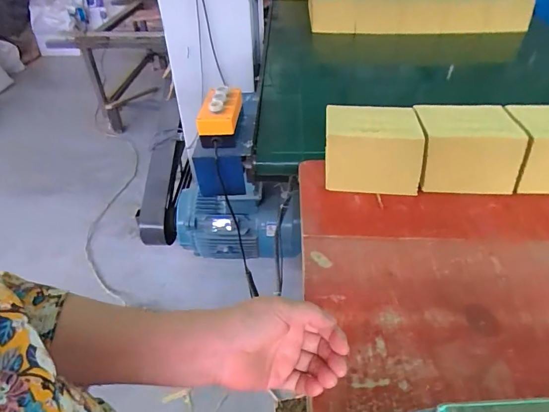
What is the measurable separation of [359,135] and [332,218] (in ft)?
0.482

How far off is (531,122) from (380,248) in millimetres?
364

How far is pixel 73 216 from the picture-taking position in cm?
208.0

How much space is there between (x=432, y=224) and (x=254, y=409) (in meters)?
0.913

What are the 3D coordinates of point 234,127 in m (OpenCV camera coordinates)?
(-0.081, -0.157, 0.762)

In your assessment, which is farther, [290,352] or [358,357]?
[358,357]

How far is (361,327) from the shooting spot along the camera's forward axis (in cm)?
48.8

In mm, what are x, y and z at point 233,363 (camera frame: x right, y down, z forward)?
(-34, 131, 316)

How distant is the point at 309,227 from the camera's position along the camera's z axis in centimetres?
62.9

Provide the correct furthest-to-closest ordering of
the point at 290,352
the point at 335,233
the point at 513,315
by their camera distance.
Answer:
the point at 335,233 → the point at 513,315 → the point at 290,352

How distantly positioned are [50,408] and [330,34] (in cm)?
155.3

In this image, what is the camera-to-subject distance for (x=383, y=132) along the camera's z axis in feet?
2.108

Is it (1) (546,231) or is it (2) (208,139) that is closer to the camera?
(1) (546,231)

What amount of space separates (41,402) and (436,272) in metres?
0.512

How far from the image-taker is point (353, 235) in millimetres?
617

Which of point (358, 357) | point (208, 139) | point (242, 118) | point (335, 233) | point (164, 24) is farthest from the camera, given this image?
point (164, 24)

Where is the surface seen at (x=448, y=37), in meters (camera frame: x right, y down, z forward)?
(0.689, -0.665, 1.501)

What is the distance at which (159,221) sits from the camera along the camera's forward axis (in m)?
1.437

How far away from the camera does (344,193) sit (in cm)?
70.0

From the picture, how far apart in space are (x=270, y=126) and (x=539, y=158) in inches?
23.61

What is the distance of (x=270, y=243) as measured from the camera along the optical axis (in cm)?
136.5

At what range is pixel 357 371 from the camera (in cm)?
44.1
